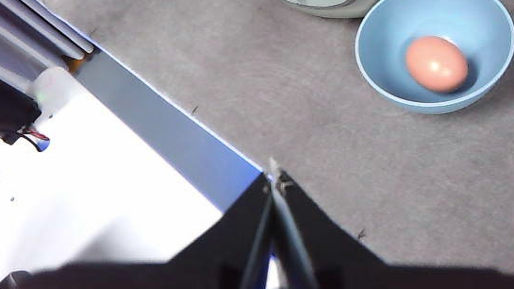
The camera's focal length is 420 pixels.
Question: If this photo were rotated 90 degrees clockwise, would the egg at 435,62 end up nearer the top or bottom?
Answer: Bottom.

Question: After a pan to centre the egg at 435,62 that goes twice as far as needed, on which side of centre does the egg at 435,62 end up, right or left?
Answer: Left.

